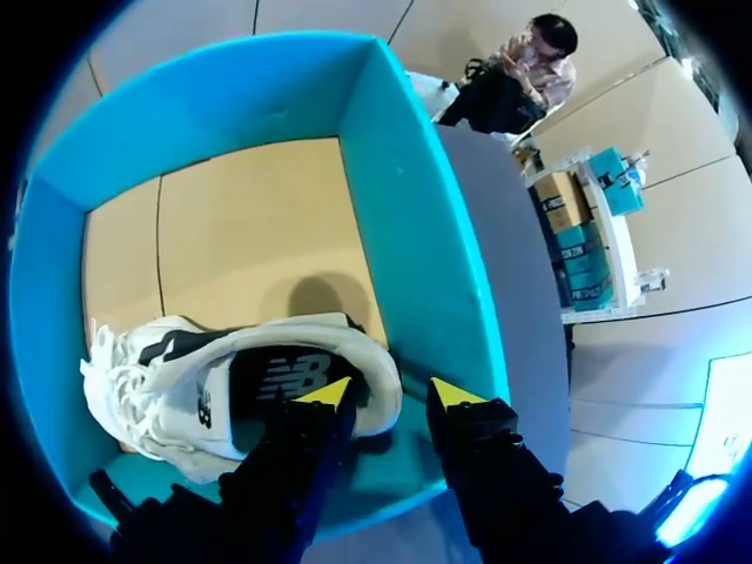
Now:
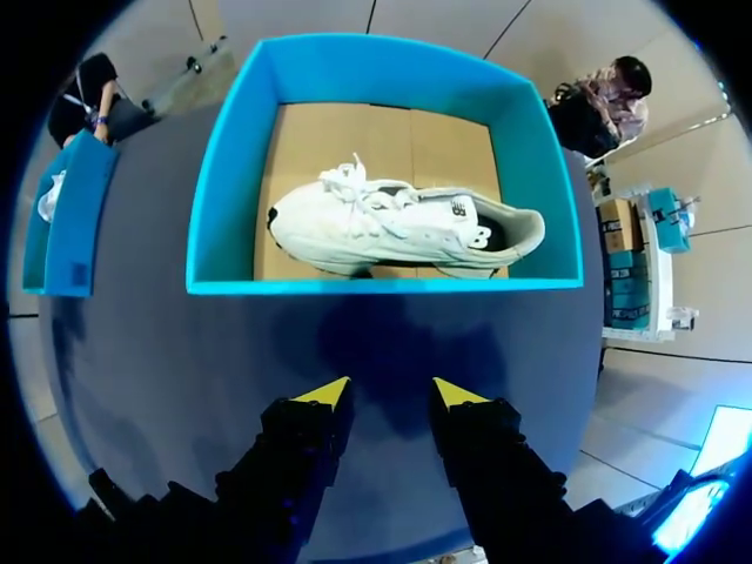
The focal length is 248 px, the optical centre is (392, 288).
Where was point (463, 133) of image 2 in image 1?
[293, 164]
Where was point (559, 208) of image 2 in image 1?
[454, 291]
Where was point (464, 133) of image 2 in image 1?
[295, 163]
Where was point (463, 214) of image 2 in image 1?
[208, 421]
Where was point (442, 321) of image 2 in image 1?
hidden
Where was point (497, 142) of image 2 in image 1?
[348, 161]
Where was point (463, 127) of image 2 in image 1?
[294, 153]
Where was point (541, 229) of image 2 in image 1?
[390, 397]
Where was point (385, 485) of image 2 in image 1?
out of view
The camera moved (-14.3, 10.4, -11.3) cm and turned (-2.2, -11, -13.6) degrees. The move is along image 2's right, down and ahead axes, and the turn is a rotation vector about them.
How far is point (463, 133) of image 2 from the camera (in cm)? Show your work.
Same point in image 1: (293, 164)
Lens distortion: too large to triangulate
Depth by eye ≈ 33.8 cm
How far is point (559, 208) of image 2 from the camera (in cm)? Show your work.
Same point in image 1: (454, 291)
Lens distortion: too large to triangulate
Depth by eye ≈ 23.6 cm
